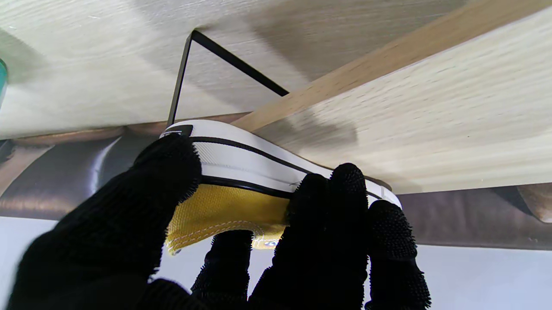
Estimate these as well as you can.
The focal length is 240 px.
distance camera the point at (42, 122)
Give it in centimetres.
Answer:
around 55.3 cm
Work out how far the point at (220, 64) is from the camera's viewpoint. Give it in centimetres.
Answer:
around 30.9 cm
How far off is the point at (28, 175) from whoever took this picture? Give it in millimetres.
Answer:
around 573 mm
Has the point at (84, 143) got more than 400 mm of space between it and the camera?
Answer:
yes
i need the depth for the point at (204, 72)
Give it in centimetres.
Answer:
around 33.0 cm
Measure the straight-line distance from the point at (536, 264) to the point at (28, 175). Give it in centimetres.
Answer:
around 94.0 cm
